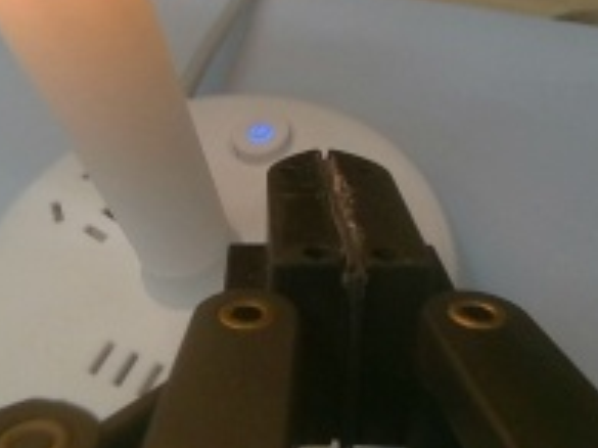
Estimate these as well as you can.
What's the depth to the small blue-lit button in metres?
about 0.17 meters
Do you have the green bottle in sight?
no
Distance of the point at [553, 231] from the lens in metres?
about 0.18 meters
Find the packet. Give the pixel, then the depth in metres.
not in frame
